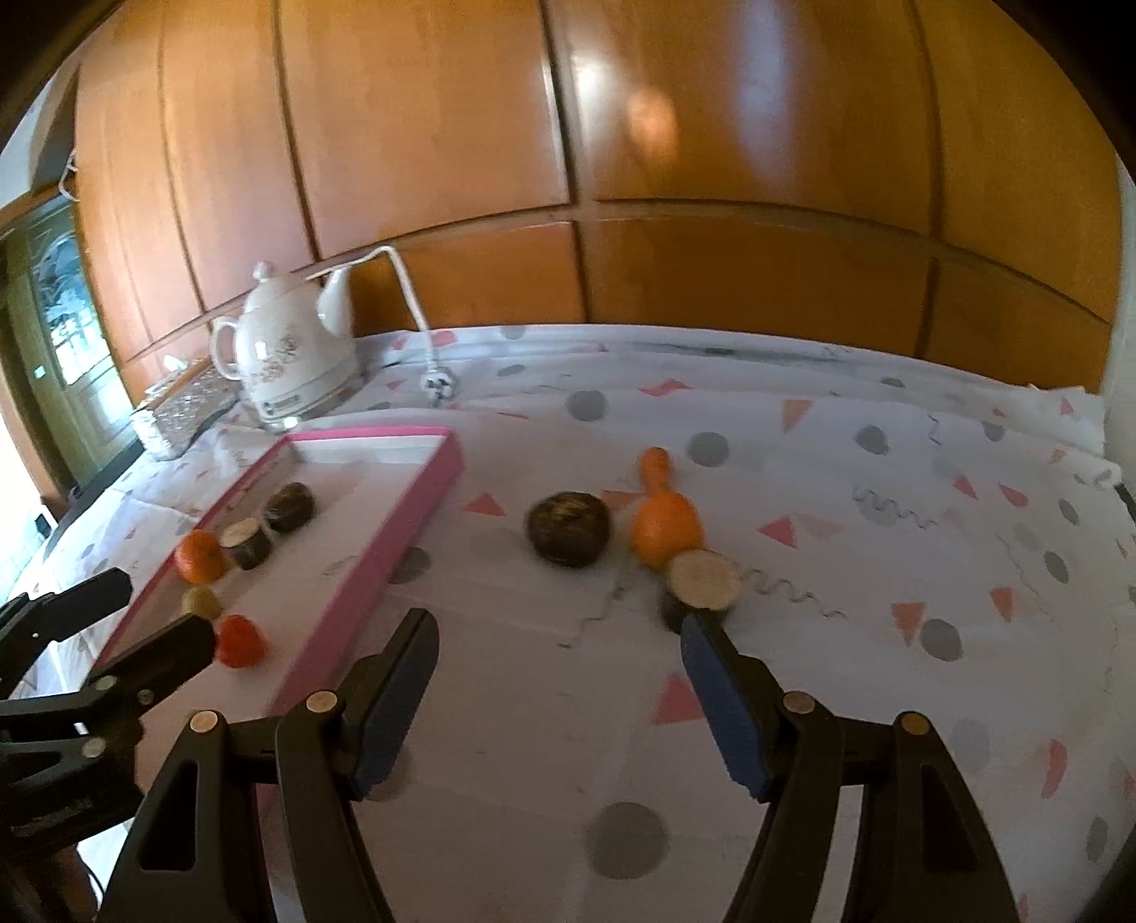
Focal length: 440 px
The estimated width of the dark fruit is 5 cm.
In this image, the depth of the small carrot is roughly 27 cm.
distance from the small carrot at pixel (x=653, y=468) to the dark fruit at pixel (x=569, y=530) is roughly 8 cm
